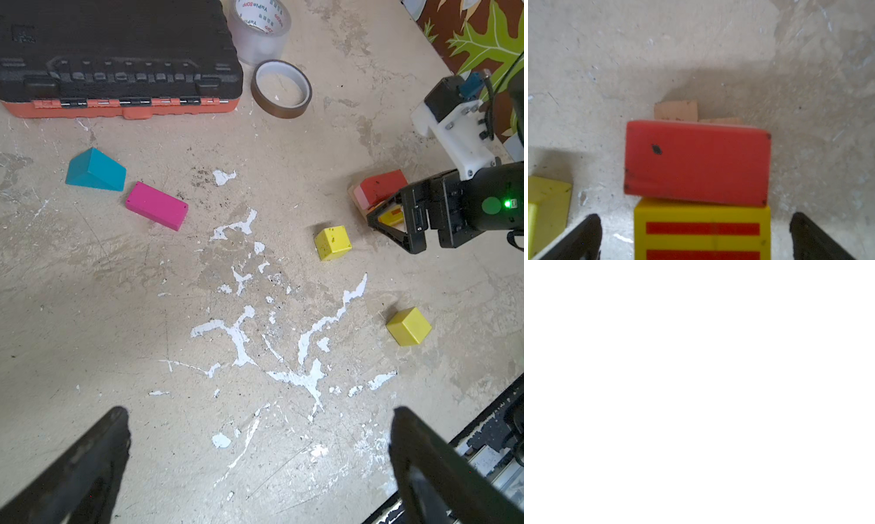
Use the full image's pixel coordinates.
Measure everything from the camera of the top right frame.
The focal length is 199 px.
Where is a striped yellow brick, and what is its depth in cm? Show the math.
Location: (703, 241)
Edges: (634, 237), (770, 238)
Size in pixels = sqrt((770 - 634)^2 + (238 - 237)^2) = 136 px
Actual size: about 5.7 cm
Distance from the camera = focal length * actual size / size in pixels = 199 * 5.7 / 136 = 8.3 cm
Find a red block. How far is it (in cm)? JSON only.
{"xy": [697, 161], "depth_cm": 8.1}
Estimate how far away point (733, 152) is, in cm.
8.1
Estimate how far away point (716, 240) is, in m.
0.082
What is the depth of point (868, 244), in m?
0.123
